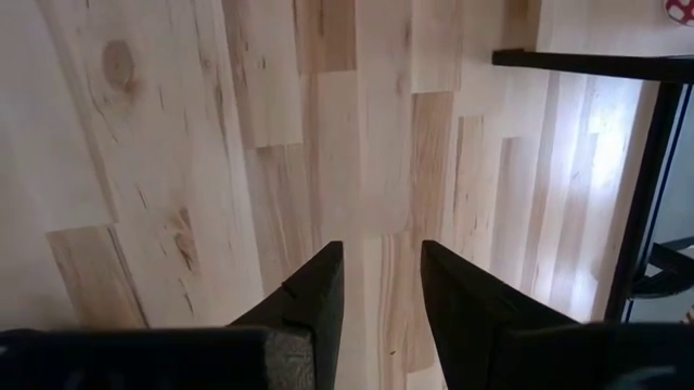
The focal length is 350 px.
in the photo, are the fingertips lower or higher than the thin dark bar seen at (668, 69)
In the photo, the fingertips appear lower than the thin dark bar seen at (668, 69).

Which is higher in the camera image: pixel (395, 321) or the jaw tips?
The jaw tips are higher in the camera image.

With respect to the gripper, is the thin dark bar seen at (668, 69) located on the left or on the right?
The answer is right.

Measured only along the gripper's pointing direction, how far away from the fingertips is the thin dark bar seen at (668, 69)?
8.3 cm more.

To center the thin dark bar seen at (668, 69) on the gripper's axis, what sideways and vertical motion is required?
Go 13.9 cm right and 5.4 cm up.

